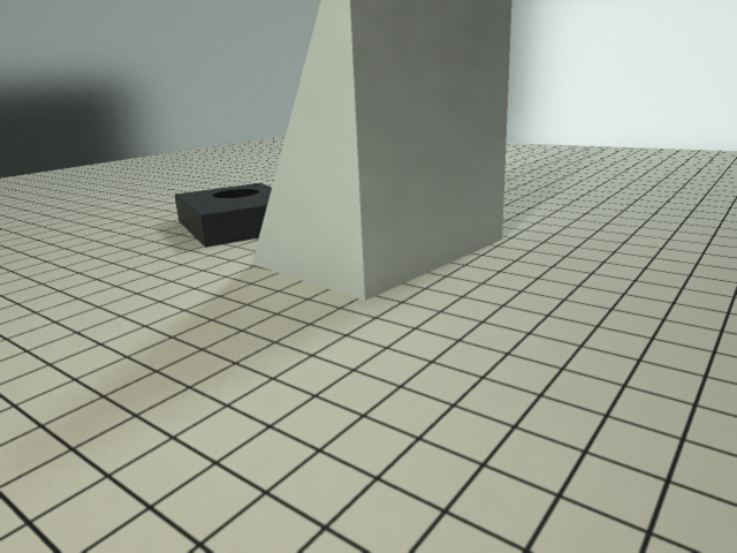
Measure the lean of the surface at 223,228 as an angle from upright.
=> 0 deg.
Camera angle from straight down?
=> 70 deg.
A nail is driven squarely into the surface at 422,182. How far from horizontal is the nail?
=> 0 deg.
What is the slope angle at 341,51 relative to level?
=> 90 deg.
